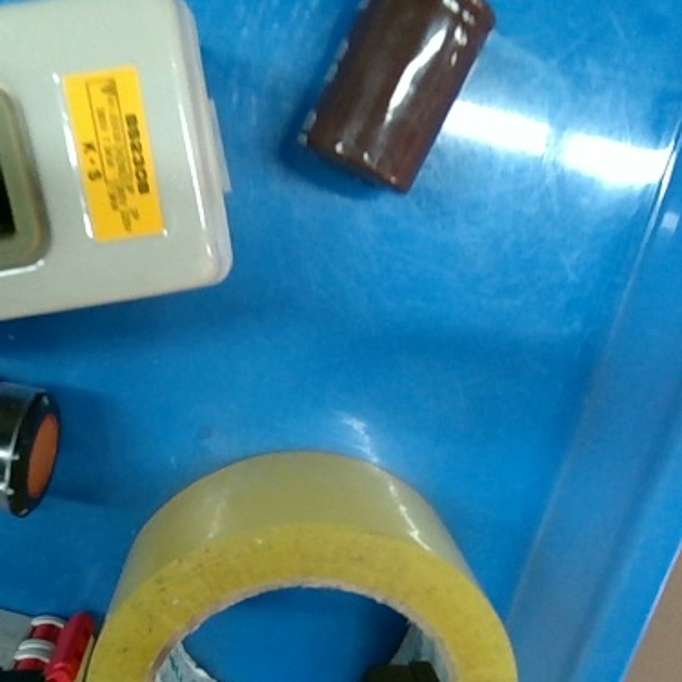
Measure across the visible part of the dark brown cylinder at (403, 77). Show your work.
Actual size: about 2.7 cm
Endpoints: (347, 48), (452, 102)
Apparent size = sqrt((452 - 347)^2 + (102 - 48)^2) = 118 px
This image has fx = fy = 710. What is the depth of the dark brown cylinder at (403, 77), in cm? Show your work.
Depth = focal length * actual size / apparent size = 710 * 2.7 / 118 = 16.2 cm
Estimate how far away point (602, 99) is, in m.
0.178
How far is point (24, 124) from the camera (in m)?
0.131
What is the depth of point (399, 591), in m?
0.172
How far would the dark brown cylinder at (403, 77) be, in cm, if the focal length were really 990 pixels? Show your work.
Depth = focal length * actual size / apparent size = 990 * 2.7 / 118 = 22.7 cm
